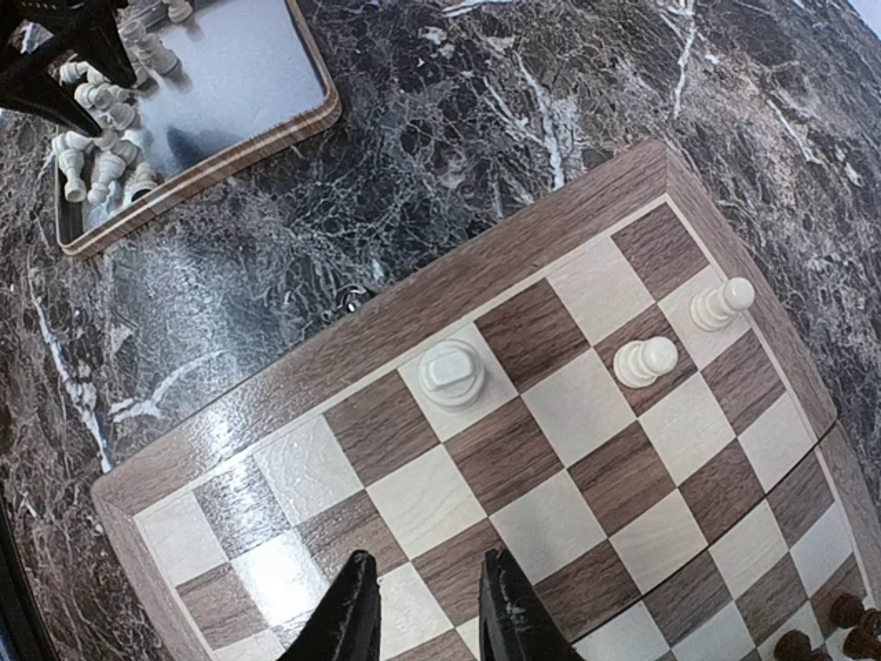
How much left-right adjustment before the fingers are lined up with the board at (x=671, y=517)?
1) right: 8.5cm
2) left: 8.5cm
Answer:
1) right: 8.5cm
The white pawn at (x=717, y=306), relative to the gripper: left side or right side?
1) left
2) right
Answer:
2) right
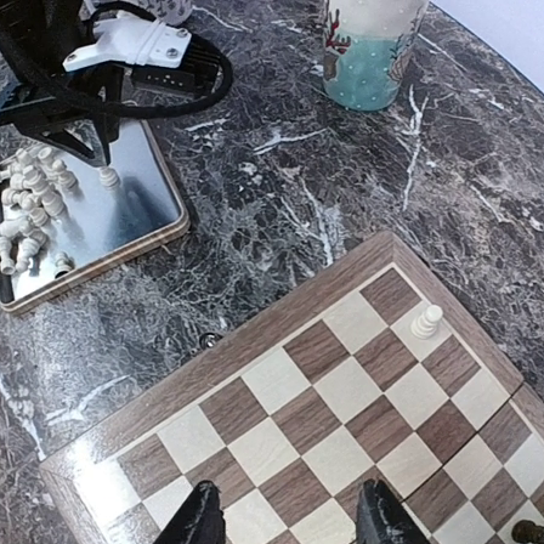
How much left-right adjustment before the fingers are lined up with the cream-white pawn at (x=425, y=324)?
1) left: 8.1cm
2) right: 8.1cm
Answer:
2) right: 8.1cm
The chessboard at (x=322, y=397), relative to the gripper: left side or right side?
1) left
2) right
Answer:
2) right
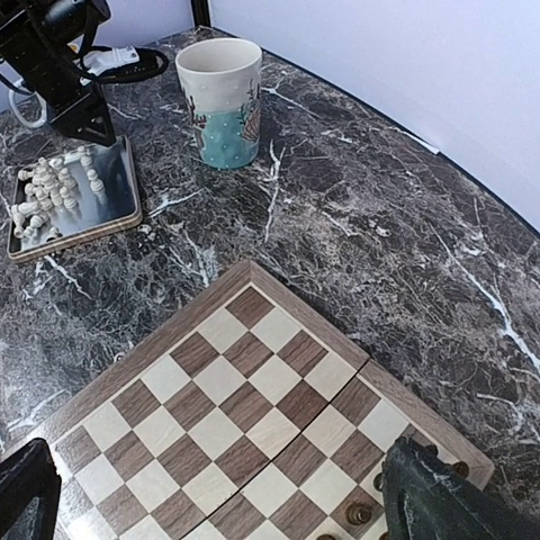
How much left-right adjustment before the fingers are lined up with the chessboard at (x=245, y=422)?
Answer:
right: 1.8cm
